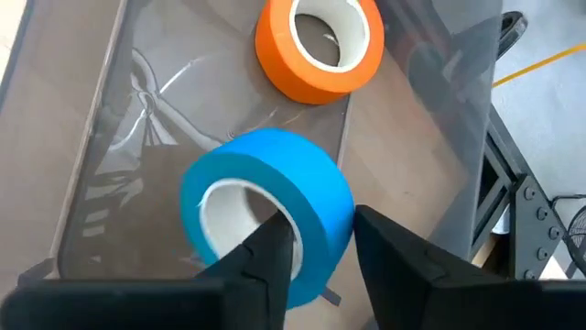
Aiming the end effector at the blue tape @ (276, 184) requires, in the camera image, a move up.
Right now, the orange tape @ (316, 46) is 0.103 m from the gripper tips.
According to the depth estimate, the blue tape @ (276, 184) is 0.090 m from the camera.
